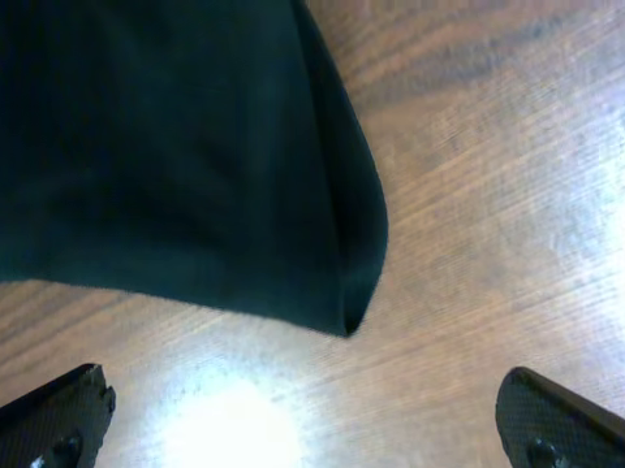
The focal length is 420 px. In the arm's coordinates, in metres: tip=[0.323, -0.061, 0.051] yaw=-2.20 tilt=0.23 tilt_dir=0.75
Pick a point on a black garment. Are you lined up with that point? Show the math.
Black garment: at (129, 148)
Spot straight below the gripper: (342, 270)
Error right in the picture ~ -0.078 m
Error up in the picture ~ 0.040 m
Picture right, in the arm's axes = (cos(yaw), sin(yaw)) = (cos(-2.20), sin(-2.20)) = (-0.589, -0.808)
Picture up, in the arm's axes = (-sin(yaw), cos(yaw)) = (0.808, -0.589)
Move = error right * picture right + error up * picture up = -0.078 * (-0.589, -0.808) + 0.040 * (0.808, -0.589) = (0.078, 0.039) m
Target = tip + move = (0.323, -0.061) + (0.078, 0.039) = (0.401, -0.022) m
Distance to move = sqrt(0.078**2 + 0.039**2) = 0.087 m
Lined up (within 0.02 m)? 0.087 >= 0.02, so no
